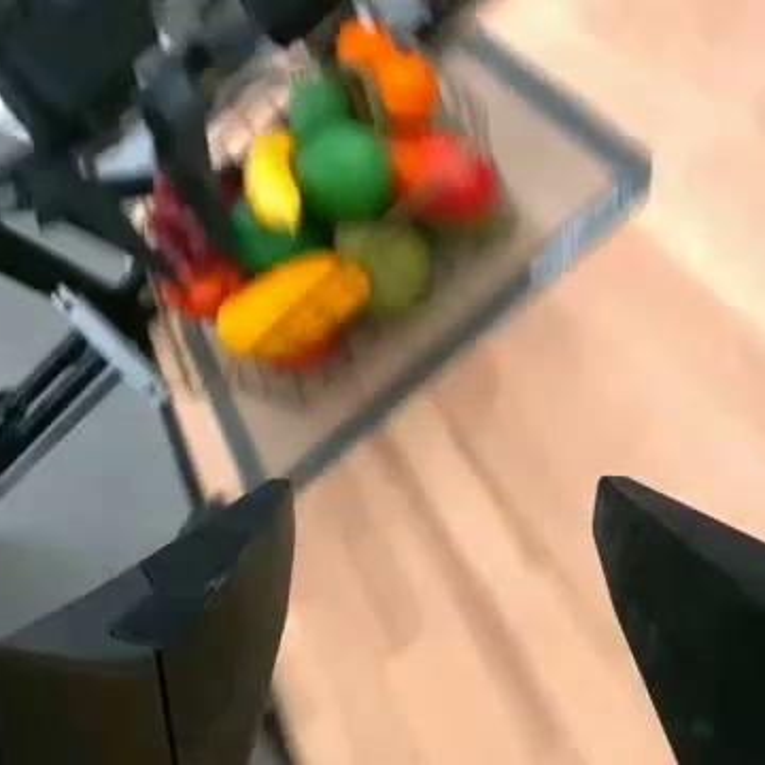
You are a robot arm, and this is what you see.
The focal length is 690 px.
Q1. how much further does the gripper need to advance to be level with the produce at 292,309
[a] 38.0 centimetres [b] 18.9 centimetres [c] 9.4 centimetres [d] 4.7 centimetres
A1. a

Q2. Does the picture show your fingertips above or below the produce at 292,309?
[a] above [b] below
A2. b

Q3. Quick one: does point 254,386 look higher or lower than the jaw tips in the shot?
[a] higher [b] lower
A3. a

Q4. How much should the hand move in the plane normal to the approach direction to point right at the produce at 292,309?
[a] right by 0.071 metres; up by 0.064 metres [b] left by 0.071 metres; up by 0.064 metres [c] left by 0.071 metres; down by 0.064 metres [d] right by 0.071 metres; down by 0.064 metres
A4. c

